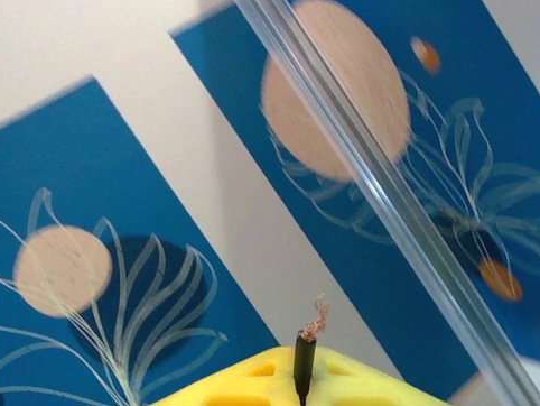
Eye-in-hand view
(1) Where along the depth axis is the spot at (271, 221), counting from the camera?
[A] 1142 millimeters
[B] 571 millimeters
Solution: [B] 571 millimeters
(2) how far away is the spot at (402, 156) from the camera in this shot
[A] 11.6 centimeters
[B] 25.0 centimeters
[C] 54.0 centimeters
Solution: [C] 54.0 centimeters
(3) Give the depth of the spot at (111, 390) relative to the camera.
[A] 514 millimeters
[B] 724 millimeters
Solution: [A] 514 millimeters
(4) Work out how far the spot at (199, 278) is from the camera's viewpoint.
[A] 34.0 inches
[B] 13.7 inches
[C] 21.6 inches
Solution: [C] 21.6 inches
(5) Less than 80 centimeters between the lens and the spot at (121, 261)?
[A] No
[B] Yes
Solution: [B] Yes
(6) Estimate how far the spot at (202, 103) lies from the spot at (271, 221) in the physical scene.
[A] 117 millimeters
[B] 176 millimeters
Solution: [B] 176 millimeters
